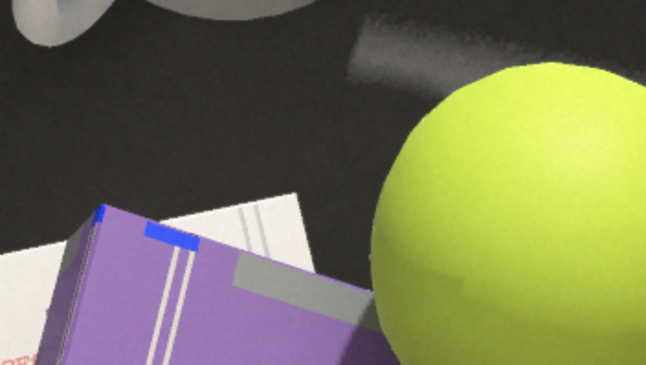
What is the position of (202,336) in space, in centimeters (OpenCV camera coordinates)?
(-2.3, 2.9, 43.7)

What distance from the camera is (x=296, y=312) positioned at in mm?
445

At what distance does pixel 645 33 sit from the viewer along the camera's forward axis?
1.939 feet

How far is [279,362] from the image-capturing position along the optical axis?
44.1 cm

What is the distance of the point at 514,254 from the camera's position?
0.40m

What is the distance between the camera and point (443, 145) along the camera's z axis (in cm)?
41.0

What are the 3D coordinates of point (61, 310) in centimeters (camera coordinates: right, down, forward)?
(-5.0, 2.4, 44.3)

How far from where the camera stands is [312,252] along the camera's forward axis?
1.873 feet

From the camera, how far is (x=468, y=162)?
40.4cm

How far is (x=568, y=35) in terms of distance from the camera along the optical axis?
23.23 inches

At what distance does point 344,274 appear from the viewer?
0.57 m
